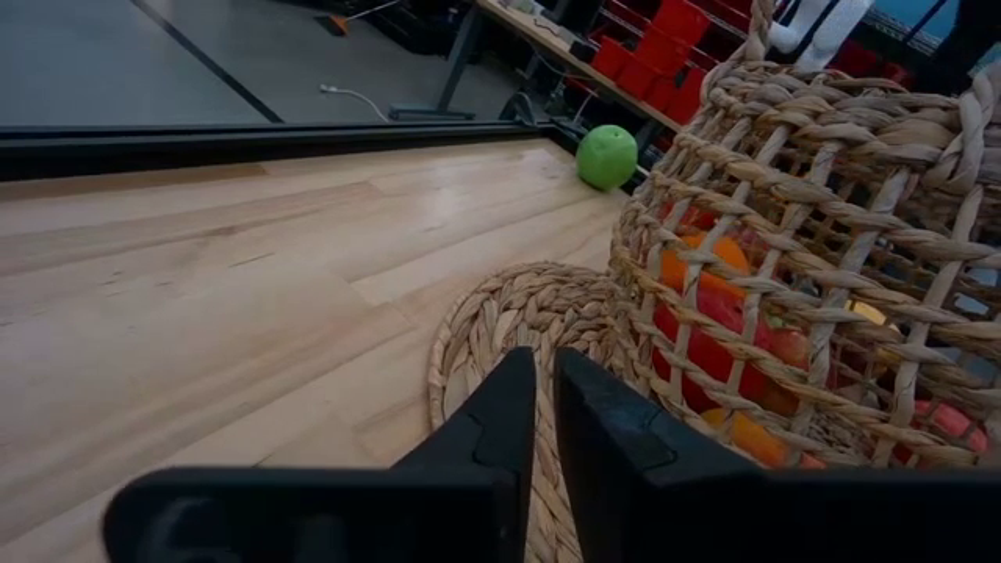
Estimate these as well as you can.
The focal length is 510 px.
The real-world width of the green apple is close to 8 cm.
